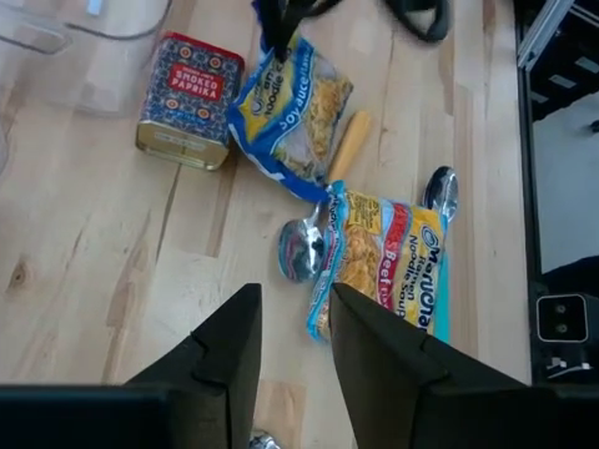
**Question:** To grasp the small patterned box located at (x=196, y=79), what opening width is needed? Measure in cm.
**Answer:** 5.5 centimetres

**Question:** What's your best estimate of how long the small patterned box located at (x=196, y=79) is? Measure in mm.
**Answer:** 89 millimetres

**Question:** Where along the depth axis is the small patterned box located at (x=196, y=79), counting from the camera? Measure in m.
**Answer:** 0.292 metres

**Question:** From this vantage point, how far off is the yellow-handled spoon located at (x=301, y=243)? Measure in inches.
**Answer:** 12.3 inches

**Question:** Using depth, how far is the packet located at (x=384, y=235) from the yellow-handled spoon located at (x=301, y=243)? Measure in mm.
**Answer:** 66 millimetres

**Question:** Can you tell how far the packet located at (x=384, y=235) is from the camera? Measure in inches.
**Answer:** 12.4 inches

